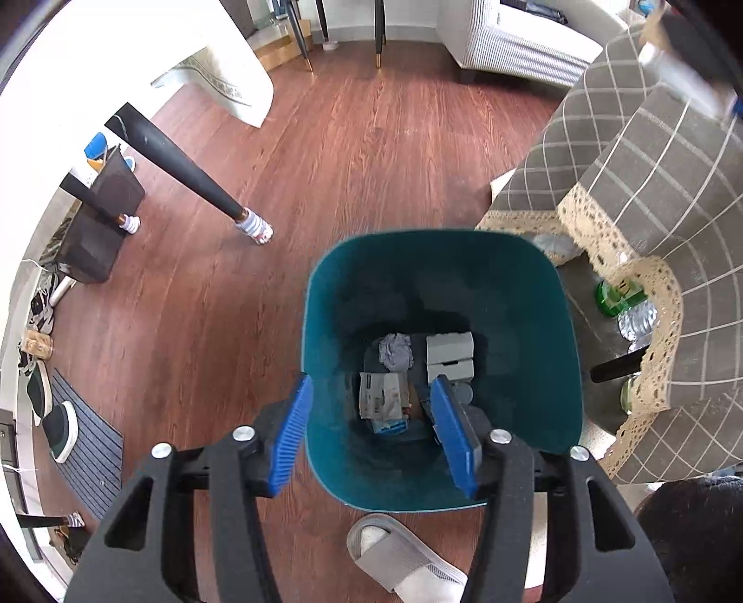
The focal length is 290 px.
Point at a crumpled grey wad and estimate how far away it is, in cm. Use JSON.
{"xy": [395, 349], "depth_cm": 45.0}
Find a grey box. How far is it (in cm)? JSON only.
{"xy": [449, 355], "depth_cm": 42.3}
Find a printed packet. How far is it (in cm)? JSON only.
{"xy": [381, 394], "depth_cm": 43.4}
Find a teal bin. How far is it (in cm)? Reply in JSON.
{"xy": [436, 234], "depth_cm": 23.8}
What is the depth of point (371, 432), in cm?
42.6
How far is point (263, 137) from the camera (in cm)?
72.9
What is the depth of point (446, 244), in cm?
25.0
